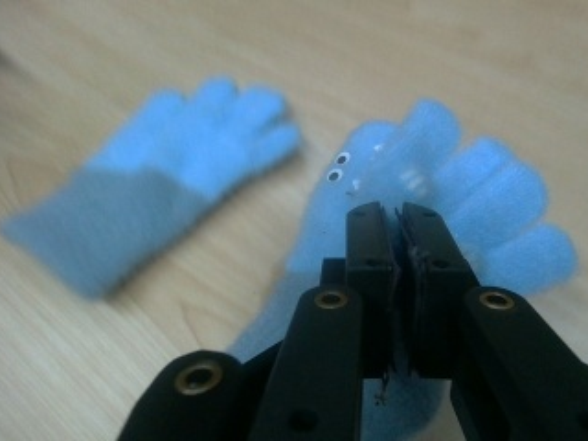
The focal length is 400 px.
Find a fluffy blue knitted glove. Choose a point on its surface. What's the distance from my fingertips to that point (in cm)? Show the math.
Where the fingertips would meet: at (381, 243), depth ~ 11.2 cm
Fluffy blue knitted glove: at (195, 142), depth ~ 19.1 cm
Ahead = object depth - fingertip depth = 19.1 - 11.2 = 7.9 cm
Right of the fingertips ~ -8.3 cm
Down from the fingertips ~ -4.4 cm
Total distance = sqrt(ahead**2 + right**2 + down**2) = sqrt(7.9**2 + (-8.3)**2 + (-4.4)**2) = 12.3 cm
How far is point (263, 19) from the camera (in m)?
0.250
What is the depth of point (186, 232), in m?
0.182
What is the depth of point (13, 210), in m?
0.188
